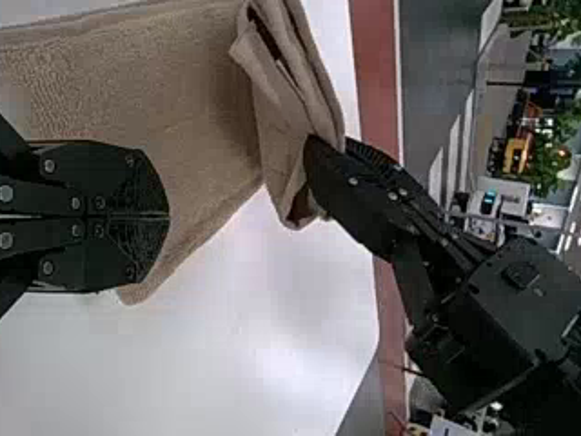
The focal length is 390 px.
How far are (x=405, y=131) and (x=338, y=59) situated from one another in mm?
3237

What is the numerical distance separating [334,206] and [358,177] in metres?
0.022

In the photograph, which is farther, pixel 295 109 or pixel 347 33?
pixel 347 33

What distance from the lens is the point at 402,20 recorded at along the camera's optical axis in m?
2.958

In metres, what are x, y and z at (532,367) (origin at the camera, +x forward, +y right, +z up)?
(0.152, 0.096, -0.059)

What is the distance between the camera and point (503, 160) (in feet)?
27.678

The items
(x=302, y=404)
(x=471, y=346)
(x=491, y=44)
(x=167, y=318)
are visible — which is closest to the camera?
(x=471, y=346)

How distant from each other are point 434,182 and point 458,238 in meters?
5.089

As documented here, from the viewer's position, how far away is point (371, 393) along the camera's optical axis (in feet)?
13.861

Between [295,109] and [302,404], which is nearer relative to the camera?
[295,109]

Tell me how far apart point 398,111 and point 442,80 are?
1.514 metres

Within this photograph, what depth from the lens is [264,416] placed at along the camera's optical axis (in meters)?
0.529

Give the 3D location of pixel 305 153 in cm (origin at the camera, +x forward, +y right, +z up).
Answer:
(25.6, 1.0, 4.2)

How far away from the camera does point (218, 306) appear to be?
405 millimetres

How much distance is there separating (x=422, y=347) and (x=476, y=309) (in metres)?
0.036

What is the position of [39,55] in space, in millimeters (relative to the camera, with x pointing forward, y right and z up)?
(203, -129, 84)

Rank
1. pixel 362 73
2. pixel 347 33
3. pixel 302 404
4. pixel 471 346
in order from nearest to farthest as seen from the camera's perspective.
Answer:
pixel 471 346 < pixel 347 33 < pixel 302 404 < pixel 362 73

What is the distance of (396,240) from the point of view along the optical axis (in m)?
0.217

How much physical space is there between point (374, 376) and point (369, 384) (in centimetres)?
17.0

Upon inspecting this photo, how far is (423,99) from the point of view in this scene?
3.838 meters

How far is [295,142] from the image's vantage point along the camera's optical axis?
26.4 centimetres

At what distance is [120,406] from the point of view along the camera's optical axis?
0.320 meters
